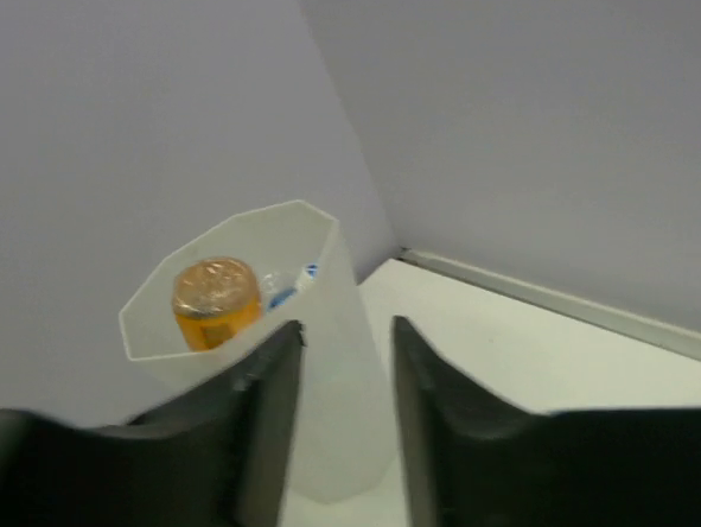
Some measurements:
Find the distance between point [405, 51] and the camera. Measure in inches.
23.4in

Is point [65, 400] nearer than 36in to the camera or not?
Yep

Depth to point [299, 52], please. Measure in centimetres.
70.6cm

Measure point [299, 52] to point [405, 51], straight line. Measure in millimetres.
189mm

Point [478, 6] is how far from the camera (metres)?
0.481m

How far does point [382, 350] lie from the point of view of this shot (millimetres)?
682mm

